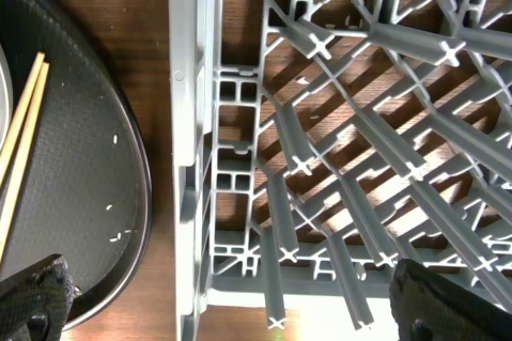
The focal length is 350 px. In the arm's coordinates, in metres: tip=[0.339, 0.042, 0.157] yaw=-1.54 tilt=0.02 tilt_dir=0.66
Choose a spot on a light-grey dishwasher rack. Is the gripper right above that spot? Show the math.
Light-grey dishwasher rack: at (192, 170)
Where the gripper would land: (233, 105)
Offset right in the image ≈ -0.019 m
Offset up in the image ≈ -0.008 m
Image right, in the arm's axes = (cos(yaw), sin(yaw)) = (cos(-1.54), sin(-1.54)) = (0.031, -1.000)
Image up, in the arm's axes = (-sin(yaw), cos(yaw)) = (1.000, 0.031)
Move = offset right × image right + offset up × image up = -0.019 × (0.031, -1.000) + (-0.008) × (1.000, 0.031) = (-0.009, 0.019) m
Target = tip + move = (0.339, 0.042) + (-0.009, 0.019) = (0.330, 0.061) m
Distance to move = √((-0.009)² + 0.019²) = 0.021 m
Lined up (within 0.02 m)? 0.021 ≥ 0.02, so no
